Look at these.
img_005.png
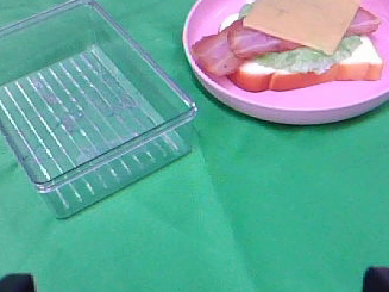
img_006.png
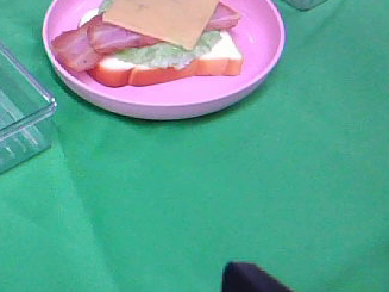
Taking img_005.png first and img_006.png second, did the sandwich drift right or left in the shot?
left
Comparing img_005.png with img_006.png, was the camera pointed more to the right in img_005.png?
no
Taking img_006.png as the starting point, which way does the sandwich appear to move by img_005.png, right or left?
right
